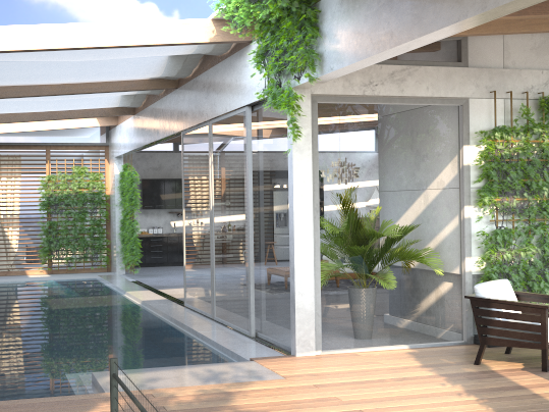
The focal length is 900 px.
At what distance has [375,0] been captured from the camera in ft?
23.5

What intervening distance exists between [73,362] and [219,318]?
9.55 ft

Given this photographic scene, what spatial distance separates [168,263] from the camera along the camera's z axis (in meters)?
23.6

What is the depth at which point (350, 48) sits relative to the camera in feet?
25.1

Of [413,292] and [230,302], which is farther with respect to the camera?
[230,302]

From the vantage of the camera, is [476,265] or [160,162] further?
[160,162]

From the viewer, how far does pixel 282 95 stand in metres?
8.94

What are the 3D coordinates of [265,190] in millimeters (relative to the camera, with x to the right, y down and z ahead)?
(-105, -180, 10326)

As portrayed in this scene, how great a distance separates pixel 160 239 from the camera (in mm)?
23453

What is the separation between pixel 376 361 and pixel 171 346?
2.78 meters

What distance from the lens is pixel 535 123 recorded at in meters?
9.87

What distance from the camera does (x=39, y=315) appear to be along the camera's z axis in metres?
13.7

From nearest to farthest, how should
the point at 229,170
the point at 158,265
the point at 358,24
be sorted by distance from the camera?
the point at 358,24 < the point at 229,170 < the point at 158,265

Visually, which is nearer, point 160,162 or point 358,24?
point 358,24

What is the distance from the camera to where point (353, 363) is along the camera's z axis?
28.5 ft

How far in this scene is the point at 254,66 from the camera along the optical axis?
9.46 metres

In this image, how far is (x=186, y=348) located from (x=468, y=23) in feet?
18.5

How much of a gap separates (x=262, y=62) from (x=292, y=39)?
98 centimetres

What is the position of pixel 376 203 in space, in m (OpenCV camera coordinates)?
(1.06, -0.03, 9.46)

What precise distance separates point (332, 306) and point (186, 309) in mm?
4825

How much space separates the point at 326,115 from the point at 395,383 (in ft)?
9.73

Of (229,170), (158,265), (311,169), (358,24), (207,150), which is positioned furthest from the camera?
(158,265)

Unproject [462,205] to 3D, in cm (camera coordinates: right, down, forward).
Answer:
(203, -1, 976)
